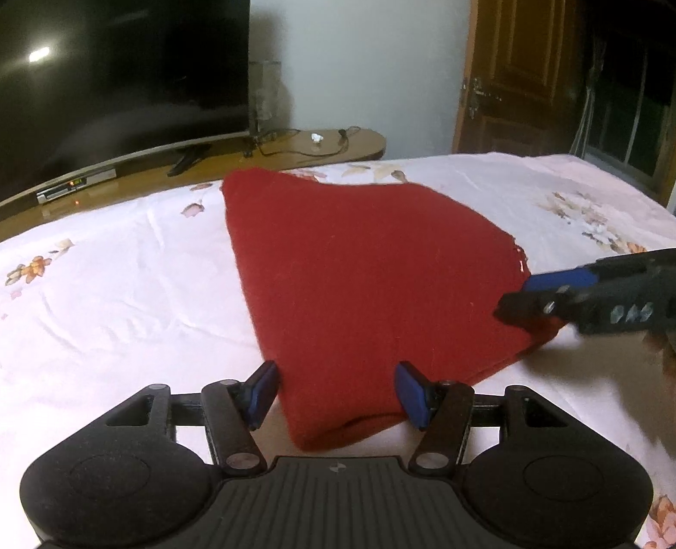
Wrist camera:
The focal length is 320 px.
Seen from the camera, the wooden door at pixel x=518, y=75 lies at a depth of 1139 millimeters.
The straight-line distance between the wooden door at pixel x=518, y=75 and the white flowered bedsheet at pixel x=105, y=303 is 1685 millimeters.
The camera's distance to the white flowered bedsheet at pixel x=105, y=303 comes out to 216 millimeters.
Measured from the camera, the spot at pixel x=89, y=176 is 640 millimeters away.
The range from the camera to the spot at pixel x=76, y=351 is 174 millimeters.
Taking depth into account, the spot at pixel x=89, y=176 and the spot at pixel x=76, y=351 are 725 millimeters apart.
